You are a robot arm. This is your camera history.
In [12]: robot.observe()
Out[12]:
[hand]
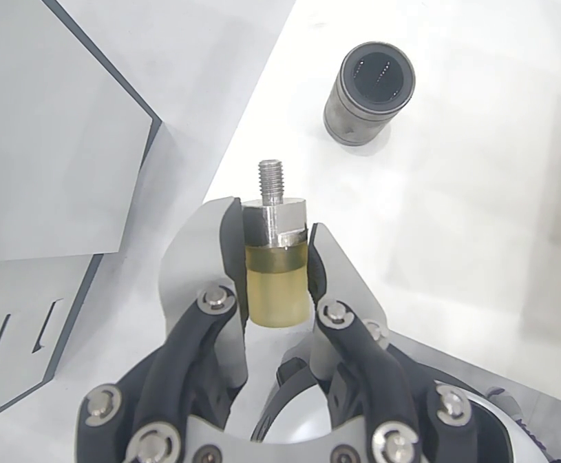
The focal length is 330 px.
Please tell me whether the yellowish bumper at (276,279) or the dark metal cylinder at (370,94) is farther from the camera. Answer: The dark metal cylinder.
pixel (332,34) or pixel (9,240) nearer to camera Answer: Pixel (332,34).
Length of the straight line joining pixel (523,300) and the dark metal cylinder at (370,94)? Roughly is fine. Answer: 226 mm.
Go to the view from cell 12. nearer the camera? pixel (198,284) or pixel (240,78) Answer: Pixel (198,284).
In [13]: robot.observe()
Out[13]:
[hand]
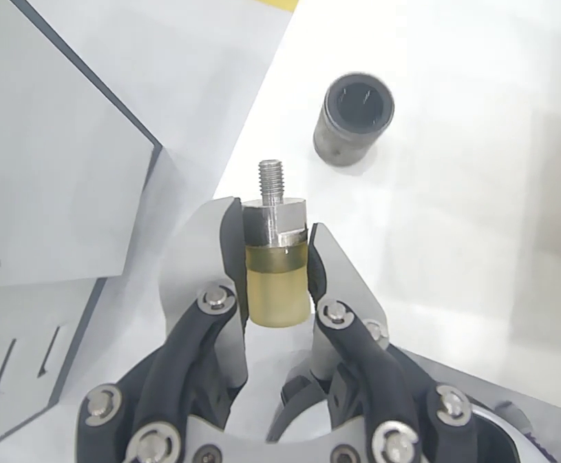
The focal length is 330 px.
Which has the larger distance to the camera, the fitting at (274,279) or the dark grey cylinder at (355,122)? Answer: The dark grey cylinder.
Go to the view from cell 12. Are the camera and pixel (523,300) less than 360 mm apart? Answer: Yep.
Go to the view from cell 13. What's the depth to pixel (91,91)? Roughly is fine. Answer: 563 mm.
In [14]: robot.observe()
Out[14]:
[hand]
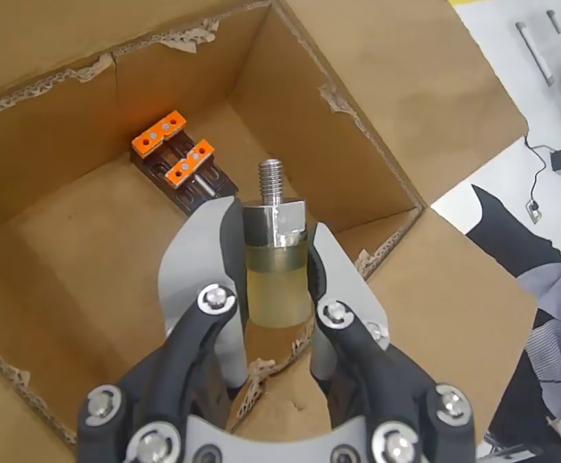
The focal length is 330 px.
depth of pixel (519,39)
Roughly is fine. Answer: 2185 mm.
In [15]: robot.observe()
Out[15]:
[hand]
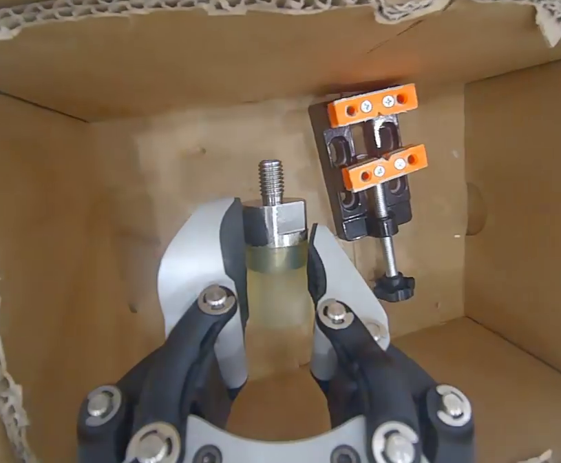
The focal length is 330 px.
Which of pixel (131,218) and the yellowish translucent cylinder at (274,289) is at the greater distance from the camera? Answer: Pixel (131,218).
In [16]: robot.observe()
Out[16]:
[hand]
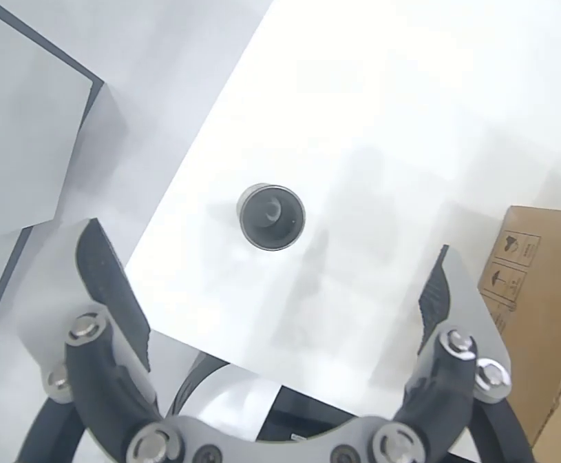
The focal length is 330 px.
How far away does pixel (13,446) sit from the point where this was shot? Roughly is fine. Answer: 948 mm.
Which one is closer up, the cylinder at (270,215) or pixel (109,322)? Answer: Pixel (109,322).
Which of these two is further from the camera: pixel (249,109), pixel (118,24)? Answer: Pixel (118,24).
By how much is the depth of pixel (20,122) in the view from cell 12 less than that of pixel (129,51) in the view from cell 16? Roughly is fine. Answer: 386 mm.
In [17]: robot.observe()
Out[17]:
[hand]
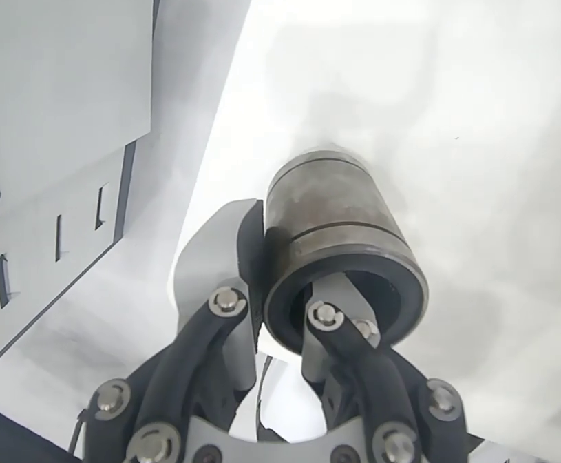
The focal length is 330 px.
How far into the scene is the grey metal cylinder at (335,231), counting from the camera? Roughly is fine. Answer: 103 mm.
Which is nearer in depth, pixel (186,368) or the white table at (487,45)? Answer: Pixel (186,368).
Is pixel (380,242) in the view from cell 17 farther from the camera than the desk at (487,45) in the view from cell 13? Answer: Nope.
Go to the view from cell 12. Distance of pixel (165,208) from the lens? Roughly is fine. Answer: 882 mm.
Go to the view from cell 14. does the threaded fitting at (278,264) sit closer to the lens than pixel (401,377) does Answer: Nope.
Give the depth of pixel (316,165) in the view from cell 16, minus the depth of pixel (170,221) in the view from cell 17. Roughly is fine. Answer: -626 mm.
